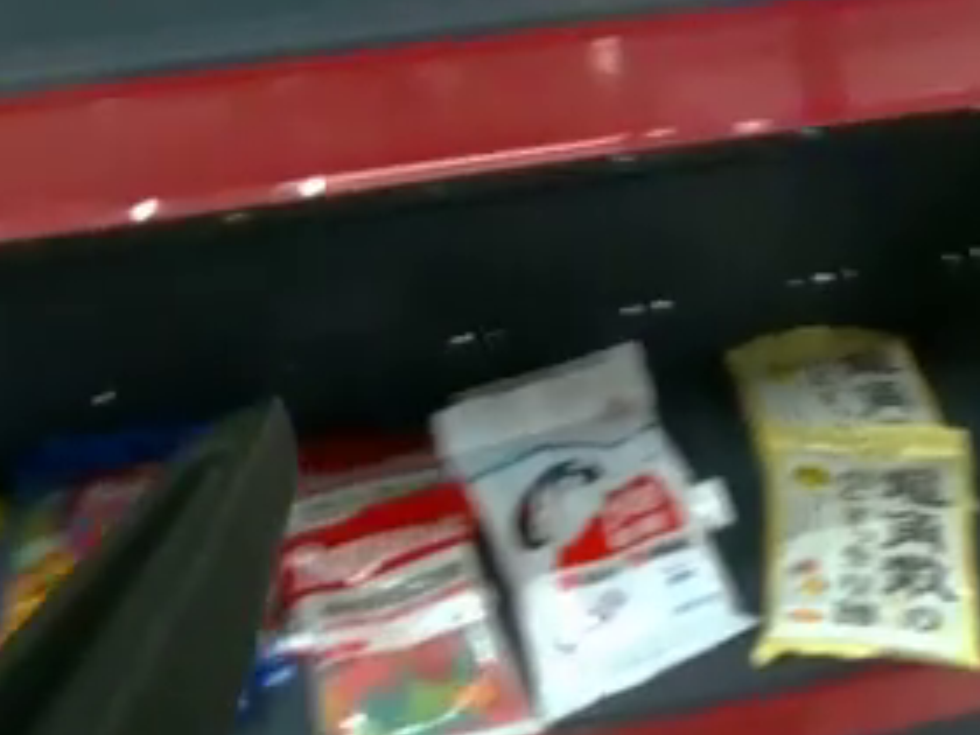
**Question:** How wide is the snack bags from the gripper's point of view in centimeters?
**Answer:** The span of the snack bags from edge to edge is 12.9 cm.

